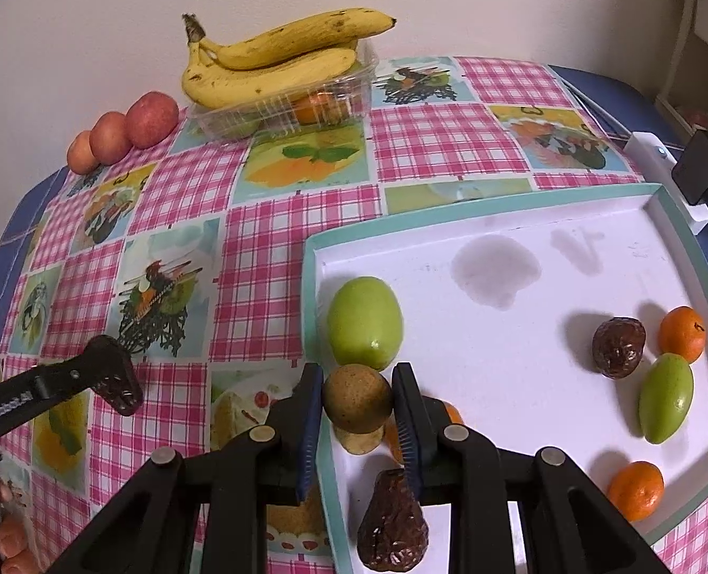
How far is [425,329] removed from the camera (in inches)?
7.13

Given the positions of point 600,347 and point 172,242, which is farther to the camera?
point 172,242

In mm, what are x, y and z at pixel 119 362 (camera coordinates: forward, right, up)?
(148, -136, -43)

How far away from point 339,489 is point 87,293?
0.296m

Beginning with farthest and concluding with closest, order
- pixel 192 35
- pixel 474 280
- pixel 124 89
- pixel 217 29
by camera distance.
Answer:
pixel 124 89 → pixel 217 29 → pixel 192 35 → pixel 474 280

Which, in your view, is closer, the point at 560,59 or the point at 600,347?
the point at 600,347

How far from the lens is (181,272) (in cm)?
23.2

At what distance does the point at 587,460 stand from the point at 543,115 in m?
0.317

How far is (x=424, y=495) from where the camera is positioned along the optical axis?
65mm

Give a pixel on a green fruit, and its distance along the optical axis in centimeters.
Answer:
(365,323), 15.1 centimeters

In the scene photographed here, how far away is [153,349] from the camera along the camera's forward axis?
20.7 centimetres

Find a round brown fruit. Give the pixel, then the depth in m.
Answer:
(356,397), 0.104 m

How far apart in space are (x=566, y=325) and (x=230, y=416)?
212 millimetres

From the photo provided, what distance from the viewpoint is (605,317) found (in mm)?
163

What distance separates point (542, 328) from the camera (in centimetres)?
16.9

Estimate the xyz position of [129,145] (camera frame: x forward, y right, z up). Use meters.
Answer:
(0.351, -0.321, 0.204)

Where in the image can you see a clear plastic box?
[291,105]

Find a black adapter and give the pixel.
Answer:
(699, 167)

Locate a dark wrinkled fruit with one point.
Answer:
[392,521]

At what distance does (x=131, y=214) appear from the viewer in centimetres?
27.7

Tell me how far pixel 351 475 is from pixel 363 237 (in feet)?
0.450

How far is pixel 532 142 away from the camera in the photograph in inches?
9.19
